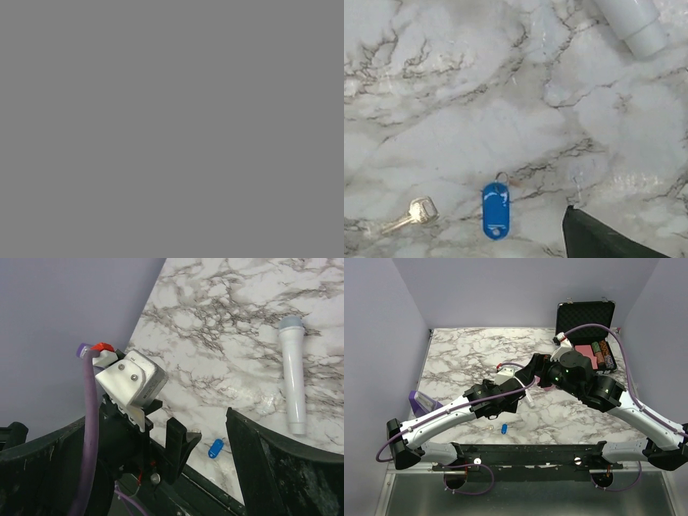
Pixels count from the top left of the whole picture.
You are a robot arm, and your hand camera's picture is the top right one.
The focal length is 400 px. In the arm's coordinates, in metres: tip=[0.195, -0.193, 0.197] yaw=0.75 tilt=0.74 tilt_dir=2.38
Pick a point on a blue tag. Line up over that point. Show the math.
Blue tag: pixel (494, 209)
Where the gripper would land: (468, 155)
Error right in the image ≈ 0.021 m
Error up in the image ≈ -0.045 m
Image right, in the arm's axes = (cos(yaw), sin(yaw)) = (cos(0.75), sin(0.75)) = (0.732, 0.682)
Image up, in the arm's axes = (-sin(yaw), cos(yaw)) = (-0.682, 0.732)
Move = error right × image right + error up × image up = 0.021 × (0.732, 0.682) + (-0.045) × (-0.682, 0.732) = (0.046, -0.019) m
New position = tip + move = (0.195, -0.193) + (0.046, -0.019) = (0.241, -0.212) m
Distance to move = √(0.046² + (-0.019)²) = 0.050 m
Already lined up (within 0.02 m)? 0.050 ≥ 0.02, so no
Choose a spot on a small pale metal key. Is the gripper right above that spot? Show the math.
Small pale metal key: pixel (416, 214)
Where the gripper would land: (468, 155)
Error right in the image ≈ -0.045 m
Error up in the image ≈ -0.051 m
Image right, in the arm's axes = (cos(yaw), sin(yaw)) = (cos(0.75), sin(0.75)) = (0.732, 0.682)
Image up, in the arm's axes = (-sin(yaw), cos(yaw)) = (-0.682, 0.732)
Move = error right × image right + error up × image up = -0.045 × (0.732, 0.682) + (-0.051) × (-0.682, 0.732) = (0.002, -0.068) m
New position = tip + move = (0.195, -0.193) + (0.002, -0.068) = (0.197, -0.261) m
Distance to move = √(0.002² + (-0.068)²) = 0.068 m
Lined up (within 0.02 m)? 0.068 ≥ 0.02, so no
